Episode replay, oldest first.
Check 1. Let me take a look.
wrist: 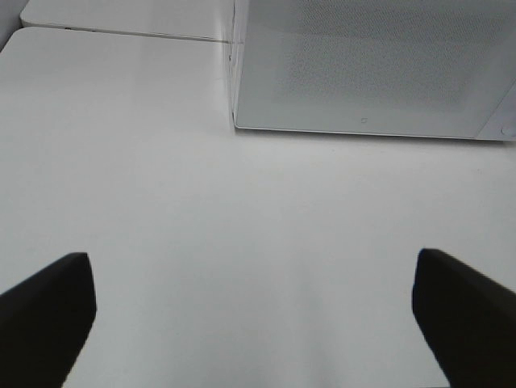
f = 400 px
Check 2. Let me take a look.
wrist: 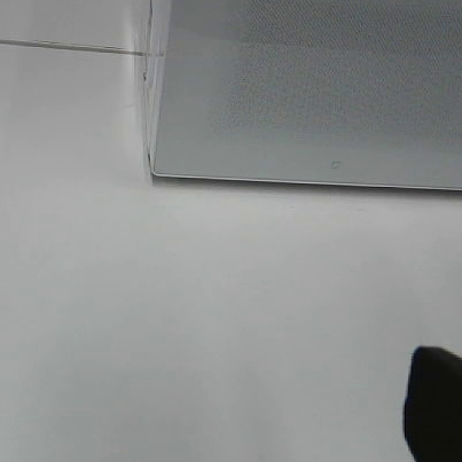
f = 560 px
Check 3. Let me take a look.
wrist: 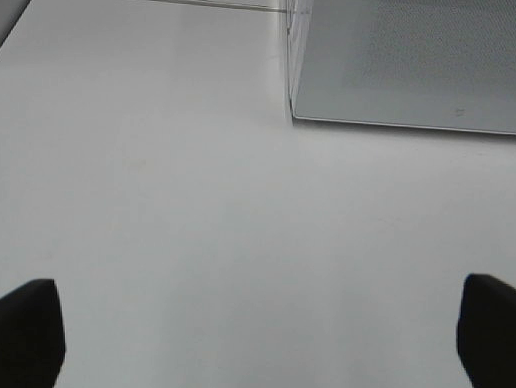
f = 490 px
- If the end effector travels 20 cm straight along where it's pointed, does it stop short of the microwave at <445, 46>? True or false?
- True
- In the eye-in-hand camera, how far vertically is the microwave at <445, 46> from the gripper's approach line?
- Jog 2.8 cm up.
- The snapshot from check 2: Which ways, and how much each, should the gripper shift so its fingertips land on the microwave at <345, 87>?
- The move is 14.3 cm to the right, 2.6 cm up and 39.1 cm forward.
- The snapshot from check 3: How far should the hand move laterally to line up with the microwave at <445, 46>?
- 17.5 cm to the right.
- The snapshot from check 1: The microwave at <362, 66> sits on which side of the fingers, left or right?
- Right for the microwave at <362, 66>.
